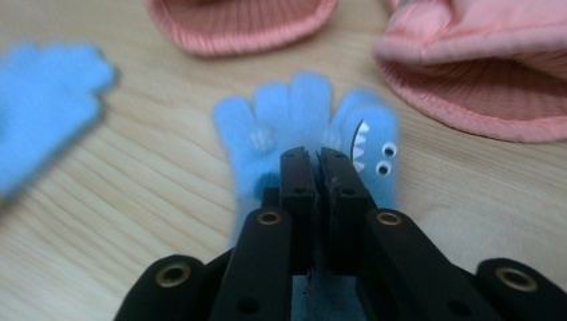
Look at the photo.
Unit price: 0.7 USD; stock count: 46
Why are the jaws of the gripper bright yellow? They aren't yellow; they're black.
Depth difference? the spot at pixel (103, 145) vs. the spot at pixel (411, 305). Answer in cm. 9.8
How far does the camera sit from the plain blue glove at pixel (47, 100) (cm)? 15.1
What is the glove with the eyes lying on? A light wooden surface
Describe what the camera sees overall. A black gripper is positioned over a small light blue glove with googly eyes and white teeth on a pale wooden surface. Another light blue glove lies to the left, partly out of view and blurry. Two pink fabric items with ribbed edges sit along the top.
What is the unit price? 0.7 USD
